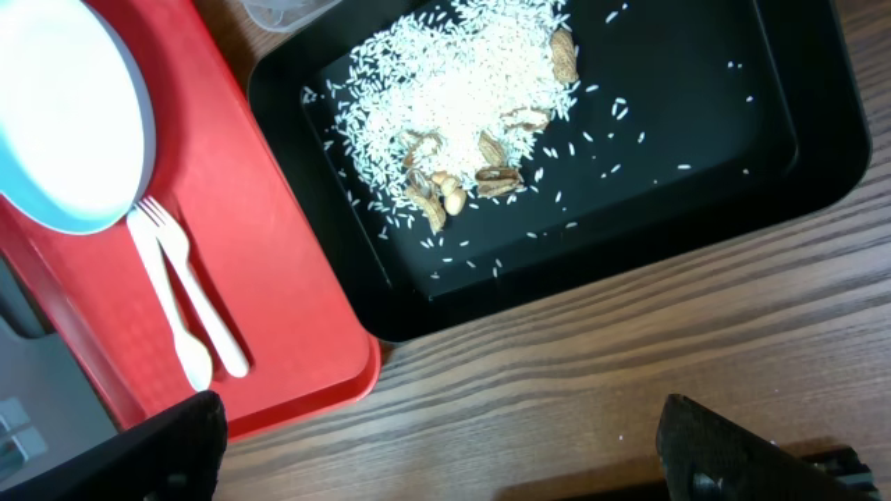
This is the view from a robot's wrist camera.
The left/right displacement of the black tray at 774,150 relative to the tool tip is 17.1 centimetres to the right.
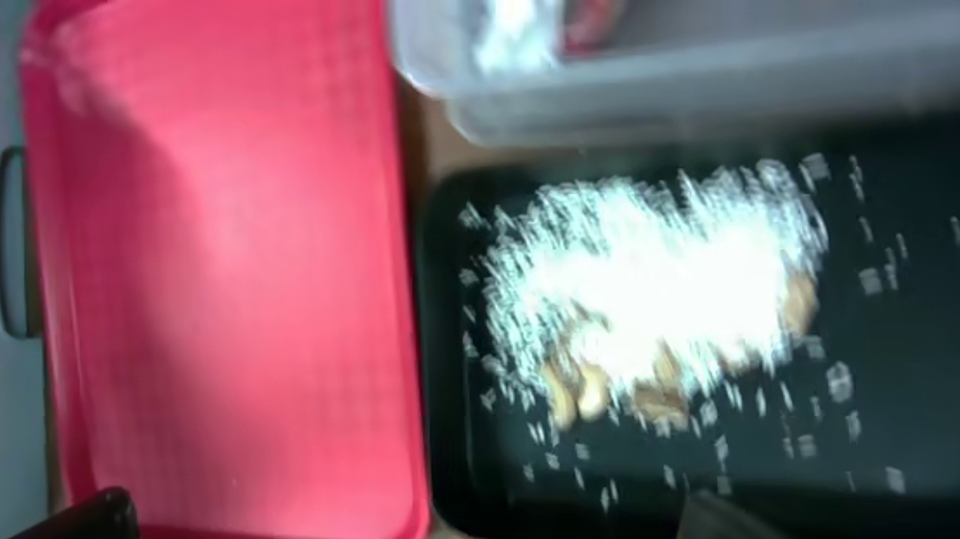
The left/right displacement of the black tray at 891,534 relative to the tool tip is 21.4 centimetres to the right.
